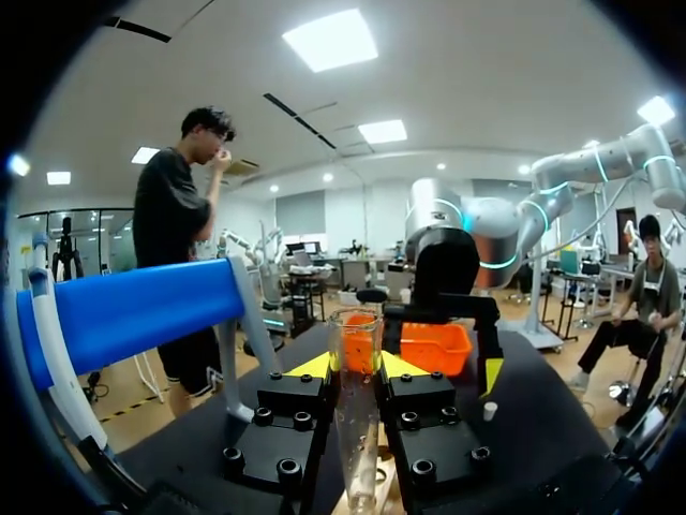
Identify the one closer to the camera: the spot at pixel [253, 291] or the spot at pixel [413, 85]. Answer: the spot at pixel [253, 291]
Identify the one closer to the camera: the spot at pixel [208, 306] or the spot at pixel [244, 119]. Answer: the spot at pixel [208, 306]
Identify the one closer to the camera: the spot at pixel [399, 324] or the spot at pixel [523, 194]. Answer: the spot at pixel [399, 324]
